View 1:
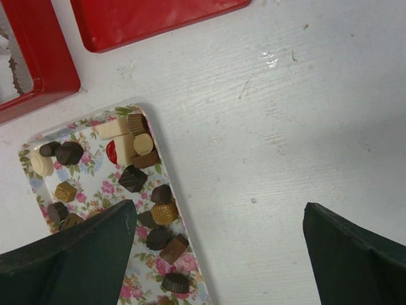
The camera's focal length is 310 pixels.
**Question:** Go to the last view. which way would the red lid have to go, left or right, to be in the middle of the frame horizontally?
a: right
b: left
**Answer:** a: right

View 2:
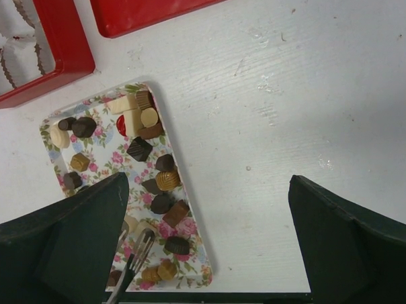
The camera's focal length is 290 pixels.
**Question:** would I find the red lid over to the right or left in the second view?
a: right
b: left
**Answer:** b: left

